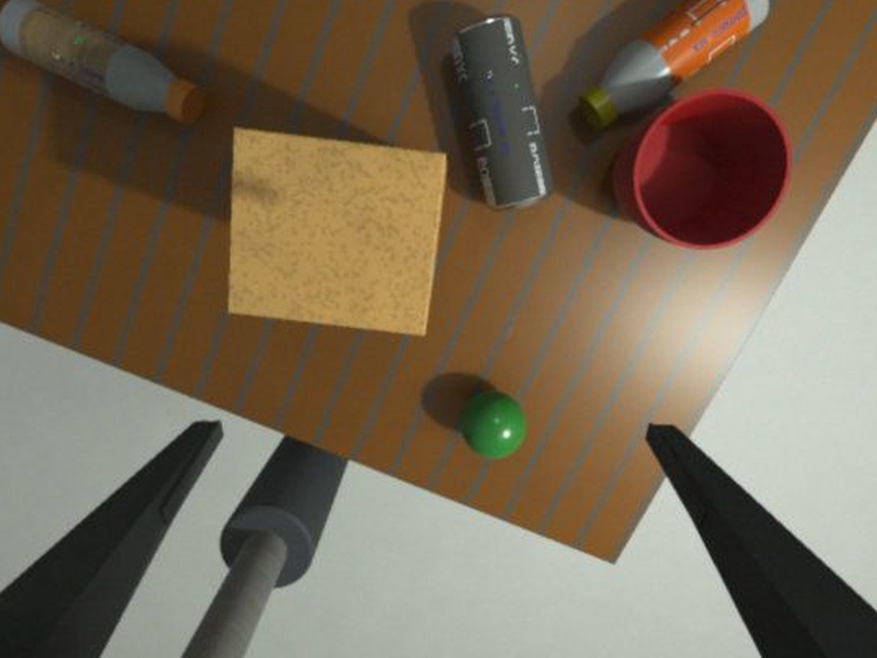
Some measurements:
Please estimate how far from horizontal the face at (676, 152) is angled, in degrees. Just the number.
0
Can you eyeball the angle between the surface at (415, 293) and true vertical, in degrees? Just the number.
90
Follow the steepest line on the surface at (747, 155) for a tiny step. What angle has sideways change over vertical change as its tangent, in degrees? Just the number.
8
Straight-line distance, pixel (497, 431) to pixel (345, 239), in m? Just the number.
0.235
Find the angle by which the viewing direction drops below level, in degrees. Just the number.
74
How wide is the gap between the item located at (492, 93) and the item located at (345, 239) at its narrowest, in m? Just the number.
0.025
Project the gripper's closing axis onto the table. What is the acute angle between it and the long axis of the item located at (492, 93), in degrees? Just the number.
75
